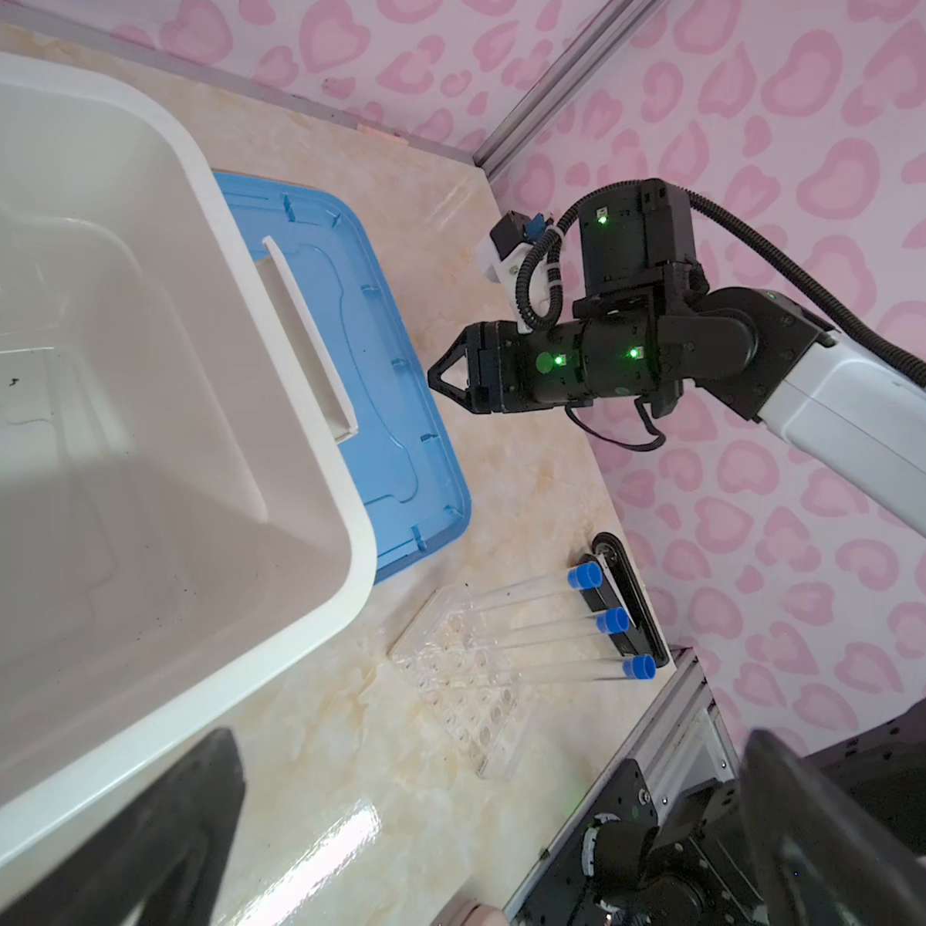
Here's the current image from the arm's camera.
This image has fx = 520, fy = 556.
Someone who gets it wrong says the blue lid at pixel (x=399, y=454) is on which side of the gripper in the camera view, right or left?

Right.

If the gripper slid straight sideways into the blue lid, which side of the blue lid, as the camera sees it, would take the hit, right or left?

Right.

Suppose you stand behind the camera facing the same way. Which shoulder, left or right, is the white tub at pixel (x=18, y=306) farther from?

Right.

